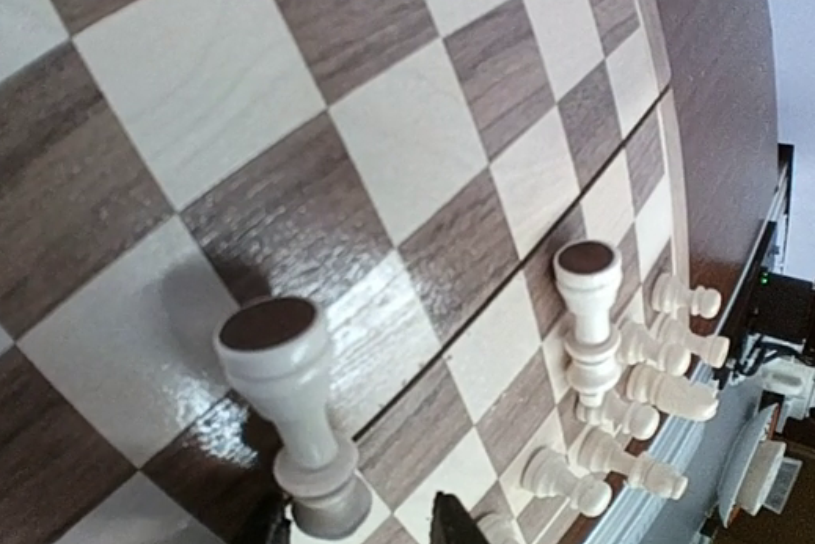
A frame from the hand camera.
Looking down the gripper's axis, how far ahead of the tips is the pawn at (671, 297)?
Something like 0.095 meters.
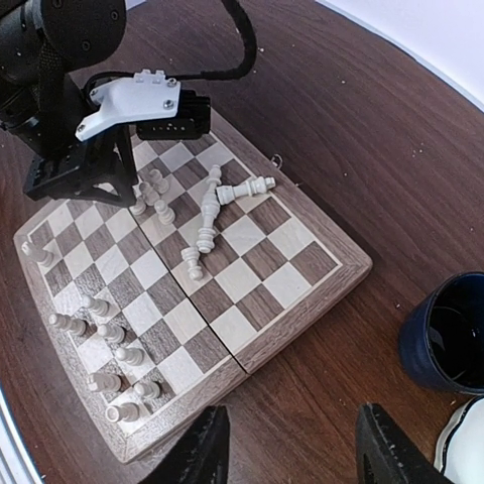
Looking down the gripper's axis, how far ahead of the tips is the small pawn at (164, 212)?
Something like 0.233 meters.
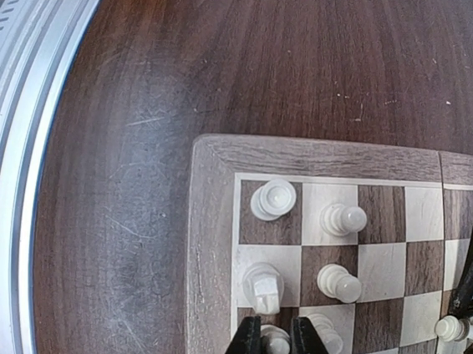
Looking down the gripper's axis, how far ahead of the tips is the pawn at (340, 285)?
Something like 0.019 meters.
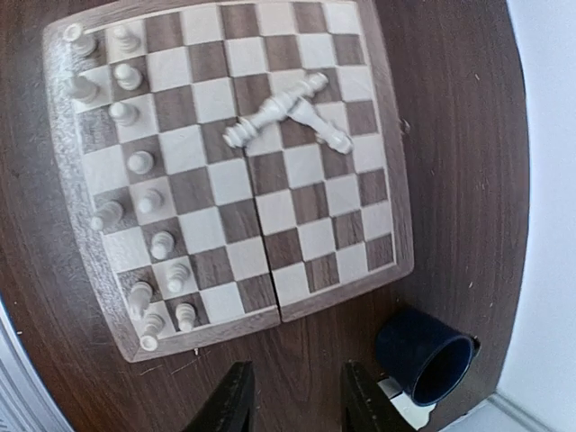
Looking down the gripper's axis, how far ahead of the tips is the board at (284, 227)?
Something like 0.152 meters.
